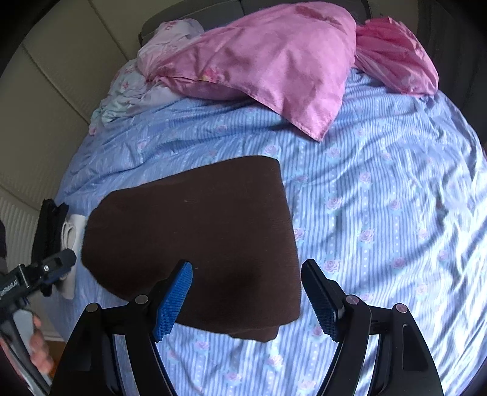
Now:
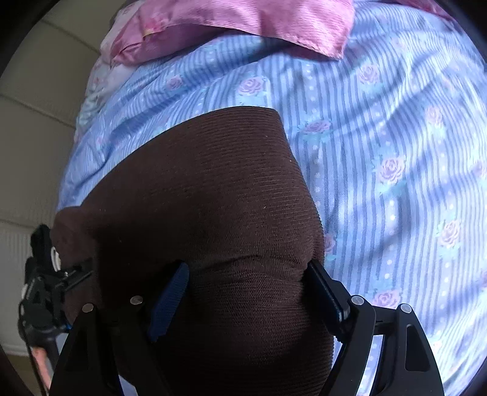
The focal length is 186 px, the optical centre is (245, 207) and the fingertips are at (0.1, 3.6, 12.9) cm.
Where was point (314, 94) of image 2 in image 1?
[302, 161]
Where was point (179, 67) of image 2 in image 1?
[227, 119]
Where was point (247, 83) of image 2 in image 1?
[269, 148]
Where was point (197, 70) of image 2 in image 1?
[238, 126]
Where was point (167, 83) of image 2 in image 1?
[217, 127]
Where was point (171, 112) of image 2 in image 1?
[218, 148]
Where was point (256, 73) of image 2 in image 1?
[274, 142]
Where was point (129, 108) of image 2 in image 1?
[182, 133]
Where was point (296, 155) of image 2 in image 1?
[288, 192]
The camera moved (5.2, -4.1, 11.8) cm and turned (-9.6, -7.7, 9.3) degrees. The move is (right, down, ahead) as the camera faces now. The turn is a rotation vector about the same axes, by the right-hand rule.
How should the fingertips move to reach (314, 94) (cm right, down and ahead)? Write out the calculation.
Same point in image 1: (302, 161)
Lens distortion: too large to triangulate
Depth ≈ 11.2 cm
Right of the camera ≈ 5.1 cm
Down from the camera ≈ -8.3 cm
From the fingertips = (right, down, depth) - fingertips = (5.1, -8.3, 11.2) - (0.1, 3.6, 12.9) = (5.0, -11.9, -1.7) cm
Between the fingers? no
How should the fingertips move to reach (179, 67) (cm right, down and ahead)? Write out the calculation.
Same point in image 1: (227, 119)
Lens distortion: too large to triangulate
Depth ≈ 15.4 cm
Right of the camera ≈ -7.4 cm
Down from the camera ≈ -15.7 cm
From the fingertips = (right, down, depth) - fingertips = (-7.4, -15.7, 15.4) - (0.1, 3.6, 12.9) = (-7.5, -19.3, 2.5) cm
Between the fingers? no
